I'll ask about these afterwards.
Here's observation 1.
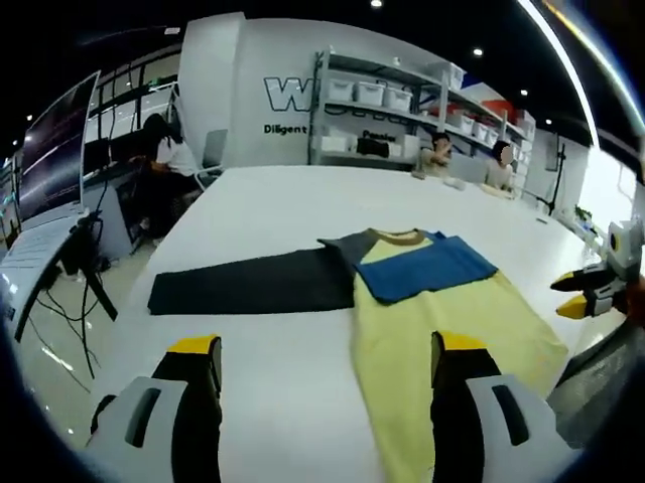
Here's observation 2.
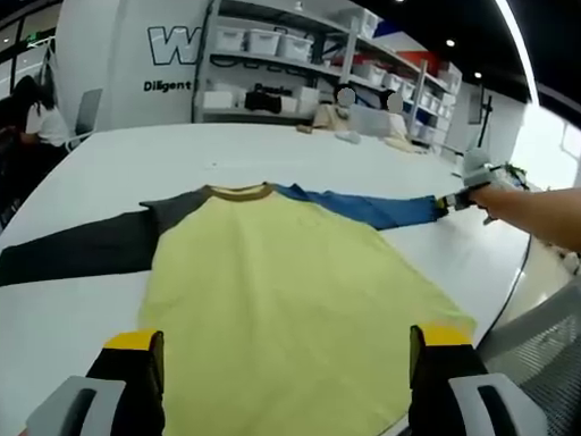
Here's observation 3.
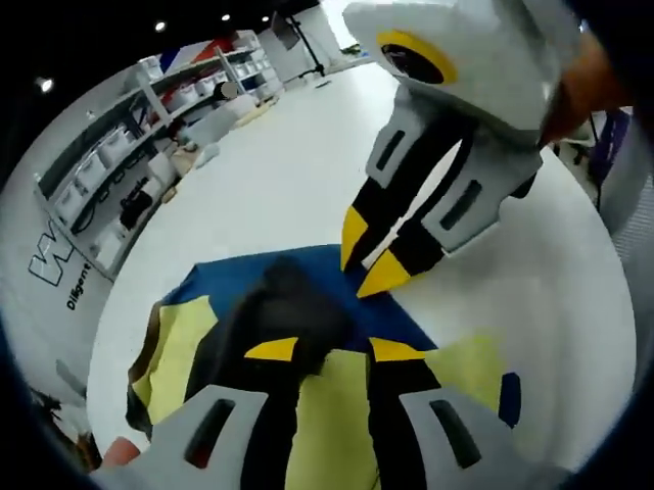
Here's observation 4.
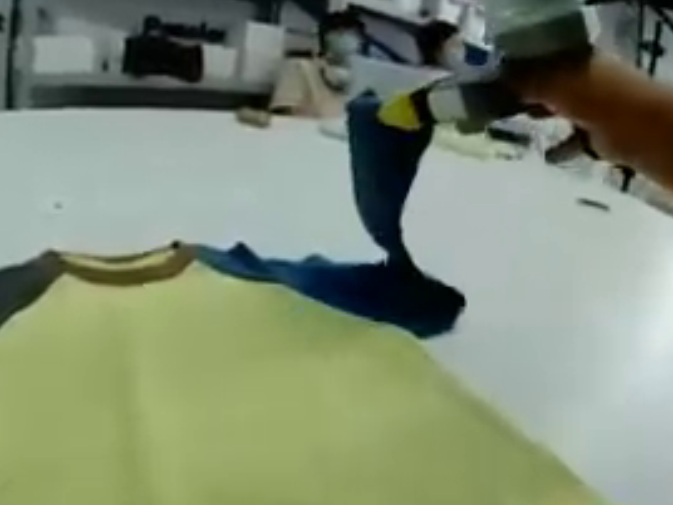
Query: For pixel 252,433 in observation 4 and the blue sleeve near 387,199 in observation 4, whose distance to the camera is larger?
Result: The blue sleeve near 387,199 in observation 4.
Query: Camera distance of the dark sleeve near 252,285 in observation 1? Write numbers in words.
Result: Twenty-eight centimetres.
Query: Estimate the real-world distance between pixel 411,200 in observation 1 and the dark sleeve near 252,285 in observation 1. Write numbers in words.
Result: Sixty centimetres.
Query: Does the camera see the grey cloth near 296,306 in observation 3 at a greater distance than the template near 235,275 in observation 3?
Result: No.
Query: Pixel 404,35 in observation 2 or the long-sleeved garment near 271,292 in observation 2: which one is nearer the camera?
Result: The long-sleeved garment near 271,292 in observation 2.
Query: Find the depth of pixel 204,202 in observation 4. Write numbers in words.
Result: Sixty-two centimetres.
